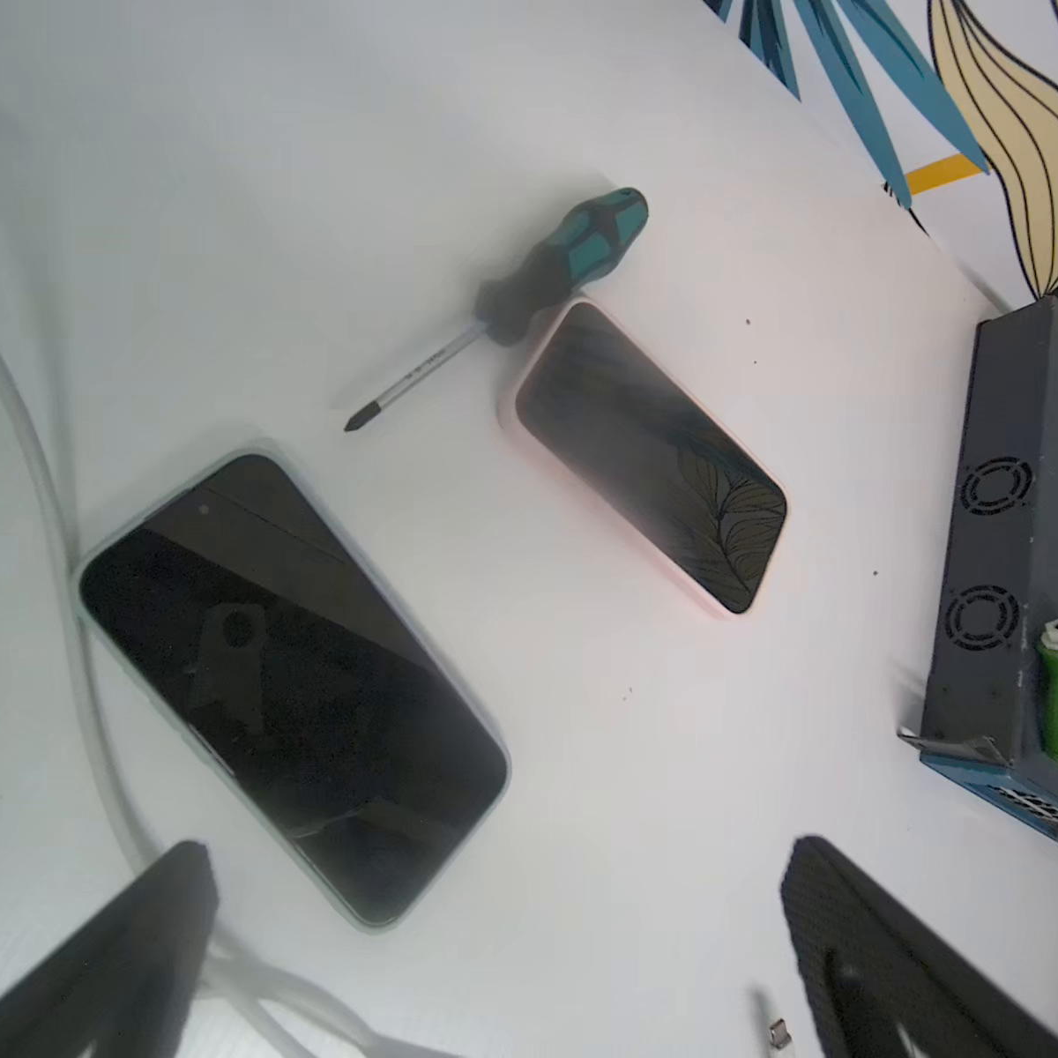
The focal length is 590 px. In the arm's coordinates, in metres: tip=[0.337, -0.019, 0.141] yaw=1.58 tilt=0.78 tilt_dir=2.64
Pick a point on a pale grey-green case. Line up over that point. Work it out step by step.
Pale grey-green case: at (294, 686)
Where the gripper would land: (343, 752)
Offset right in the picture ≈ -0.017 m
Offset up in the picture ≈ 0.021 m
Picture right, in the arm's axes = (cos(yaw), sin(yaw)) = (cos(1.58), sin(1.58)) = (-0.009, 1.000)
Picture up, in the arm's axes = (-sin(yaw), cos(yaw)) = (-1.000, -0.009)
Move = offset right × picture right + offset up × picture up = -0.017 × (-0.009, 1.000) + 0.021 × (-1.000, -0.009) = (-0.021, -0.017) m
Target = tip + move = (0.337, -0.019) + (-0.021, -0.017) = (0.316, -0.036) m
Distance to move = √((-0.021)² + (-0.017)²) = 0.027 m
Already lined up (within 0.02 m)? 0.027 ≥ 0.02, so no
